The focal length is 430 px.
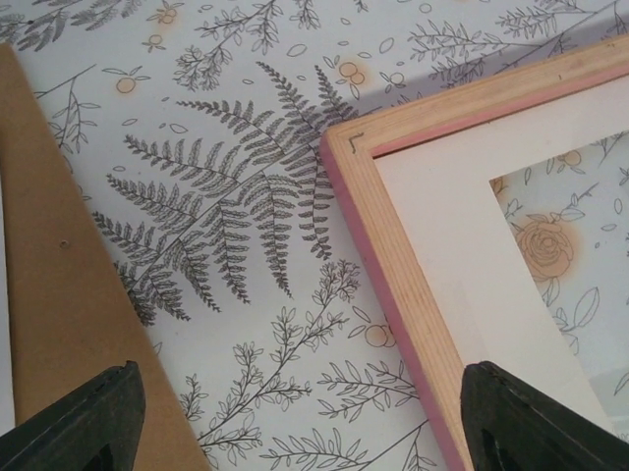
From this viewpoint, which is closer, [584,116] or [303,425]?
[303,425]

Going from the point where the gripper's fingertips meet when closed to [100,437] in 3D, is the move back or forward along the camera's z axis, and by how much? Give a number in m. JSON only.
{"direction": "back", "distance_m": 0.020}

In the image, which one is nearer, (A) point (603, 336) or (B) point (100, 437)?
(B) point (100, 437)

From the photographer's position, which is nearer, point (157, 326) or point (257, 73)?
point (157, 326)

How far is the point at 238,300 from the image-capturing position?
0.177 m

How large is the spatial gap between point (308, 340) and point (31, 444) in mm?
125

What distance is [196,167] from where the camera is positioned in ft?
0.616

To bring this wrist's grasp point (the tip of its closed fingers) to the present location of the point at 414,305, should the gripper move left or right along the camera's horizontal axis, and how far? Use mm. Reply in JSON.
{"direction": "right", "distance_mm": 41}

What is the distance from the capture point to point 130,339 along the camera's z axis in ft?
0.544

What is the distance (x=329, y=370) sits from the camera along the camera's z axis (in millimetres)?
175

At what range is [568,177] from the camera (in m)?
0.207

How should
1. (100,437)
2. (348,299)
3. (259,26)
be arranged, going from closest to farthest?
(100,437)
(348,299)
(259,26)

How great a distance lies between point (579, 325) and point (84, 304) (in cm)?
21.0

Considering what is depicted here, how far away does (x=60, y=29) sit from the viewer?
196 mm

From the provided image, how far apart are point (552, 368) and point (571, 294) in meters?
0.034

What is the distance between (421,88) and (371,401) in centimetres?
14.6

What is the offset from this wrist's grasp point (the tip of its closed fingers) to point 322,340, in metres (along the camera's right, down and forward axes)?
(0.006, 0.009, 0.082)

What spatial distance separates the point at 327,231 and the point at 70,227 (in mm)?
110

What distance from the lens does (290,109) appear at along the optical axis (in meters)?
0.199

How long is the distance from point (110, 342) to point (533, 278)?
0.598 ft

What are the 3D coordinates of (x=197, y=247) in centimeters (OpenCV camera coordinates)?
(-5.0, 0.5, 18.0)

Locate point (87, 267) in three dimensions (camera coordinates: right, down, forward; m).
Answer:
(-0.094, 0.013, 0.170)

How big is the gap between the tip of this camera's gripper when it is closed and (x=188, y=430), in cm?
8.9

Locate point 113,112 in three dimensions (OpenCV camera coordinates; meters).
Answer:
(-0.092, -0.057, 0.189)

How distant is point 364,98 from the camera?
0.671 ft

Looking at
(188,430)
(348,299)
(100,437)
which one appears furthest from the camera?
(348,299)

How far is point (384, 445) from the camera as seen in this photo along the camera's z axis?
0.559ft
